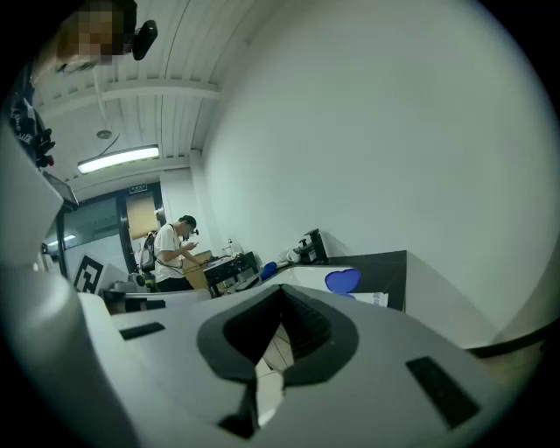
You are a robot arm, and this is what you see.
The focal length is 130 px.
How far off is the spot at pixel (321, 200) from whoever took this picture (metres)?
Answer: I'd estimate 0.680 metres.
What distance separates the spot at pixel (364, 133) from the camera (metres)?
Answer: Estimated at 0.441 metres.
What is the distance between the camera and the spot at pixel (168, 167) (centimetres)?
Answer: About 209.7 centimetres from the camera.
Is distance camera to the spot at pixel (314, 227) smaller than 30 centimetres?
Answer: No.
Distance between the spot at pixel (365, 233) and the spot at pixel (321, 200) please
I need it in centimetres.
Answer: Roughly 27.2 centimetres.
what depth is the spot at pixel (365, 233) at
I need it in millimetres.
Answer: Somewhere near 546 millimetres.
